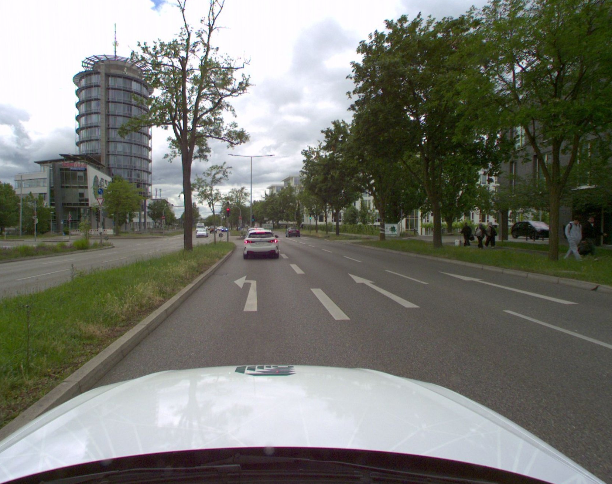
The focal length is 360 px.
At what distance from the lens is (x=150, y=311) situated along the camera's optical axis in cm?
595

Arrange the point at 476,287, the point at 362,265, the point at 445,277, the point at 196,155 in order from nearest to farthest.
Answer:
the point at 476,287
the point at 445,277
the point at 362,265
the point at 196,155

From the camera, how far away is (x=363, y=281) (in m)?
10.0

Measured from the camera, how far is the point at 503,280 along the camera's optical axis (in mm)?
10295

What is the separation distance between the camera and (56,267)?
14860 mm

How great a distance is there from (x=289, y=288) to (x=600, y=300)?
243 inches

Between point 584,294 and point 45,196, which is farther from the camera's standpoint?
point 45,196

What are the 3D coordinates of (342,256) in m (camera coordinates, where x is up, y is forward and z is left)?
(-0.70, 18.60, -1.76)

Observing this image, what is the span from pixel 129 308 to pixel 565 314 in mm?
7335

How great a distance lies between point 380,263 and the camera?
15.0 metres

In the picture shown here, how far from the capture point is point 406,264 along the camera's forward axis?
14540mm

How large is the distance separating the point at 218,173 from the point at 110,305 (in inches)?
840

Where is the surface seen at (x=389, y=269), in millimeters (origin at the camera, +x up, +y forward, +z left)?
(-929, 12924, -2787)

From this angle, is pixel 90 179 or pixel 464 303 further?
pixel 90 179

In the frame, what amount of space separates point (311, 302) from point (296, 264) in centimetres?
754

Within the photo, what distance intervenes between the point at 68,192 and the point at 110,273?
247ft

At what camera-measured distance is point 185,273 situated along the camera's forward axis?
10.1 meters

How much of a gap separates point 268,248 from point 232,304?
33.9ft

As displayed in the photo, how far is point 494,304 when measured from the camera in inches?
287

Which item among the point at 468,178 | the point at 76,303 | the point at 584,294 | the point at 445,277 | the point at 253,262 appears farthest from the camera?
the point at 468,178

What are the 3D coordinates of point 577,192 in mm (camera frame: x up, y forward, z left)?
(2744, 21933, -14779)

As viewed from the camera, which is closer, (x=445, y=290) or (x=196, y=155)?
(x=445, y=290)

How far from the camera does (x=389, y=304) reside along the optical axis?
7.25 meters
